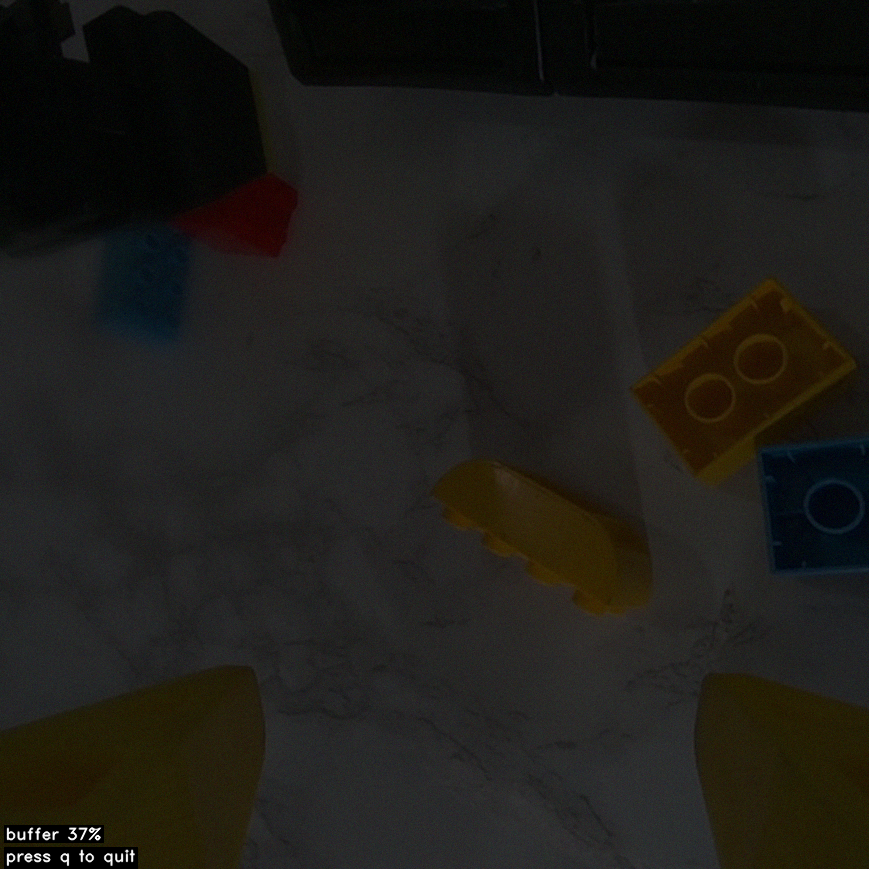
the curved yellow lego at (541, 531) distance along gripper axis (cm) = 9.9
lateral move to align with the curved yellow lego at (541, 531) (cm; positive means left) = -1.6
